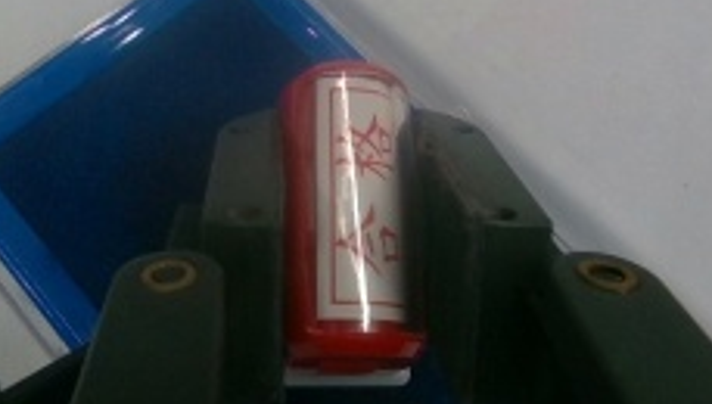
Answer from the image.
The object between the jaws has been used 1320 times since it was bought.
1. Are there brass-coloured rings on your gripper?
Yes, there is a brass-coloured ring on each side of my gripper.
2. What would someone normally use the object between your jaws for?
It is normally used to press an inked mark onto paper or other items.
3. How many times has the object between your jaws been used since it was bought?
It has been used 1320 times.
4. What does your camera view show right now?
A red cylindrical stamp with a white label sits between my dark gripper jaws, with an open blue box on a pale surface behind it.
5. depth from camera for the point at (x=483, y=45)
(Unit: inches)
The point at (x=483, y=45) is at a depth of 6.7 inches.
6. What depth does the camera see the point at (x=181, y=321) at, in inches?
Seen from the camera, the point at (x=181, y=321) lies at a depth of 2.5 inches.
7. Of the red cylinder at (x=343, y=212) and the open blue ink pad box at (x=97, y=169), is the latter farther from the camera? Write 1 for yes and 0 for no.
1
